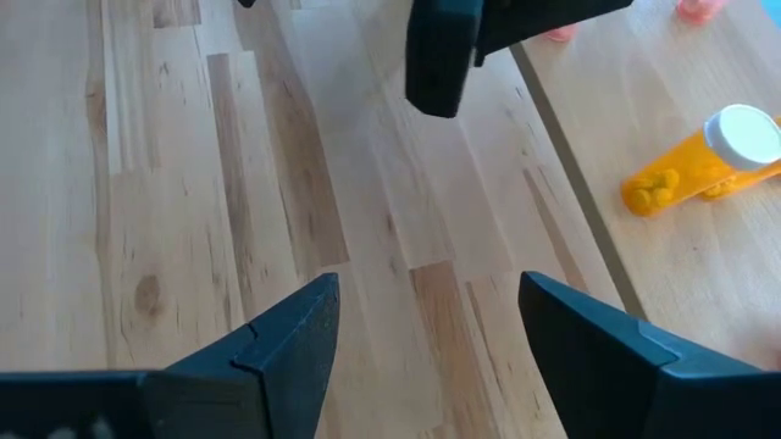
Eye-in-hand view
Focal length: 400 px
1. Work out how the tool tip must move in its own frame to touch the orange bottle @ (702, 159). Measure in cm. A rough figure will do. Tell me briefly.
Roughly 12 cm right, 2 cm up and 7 cm forward.
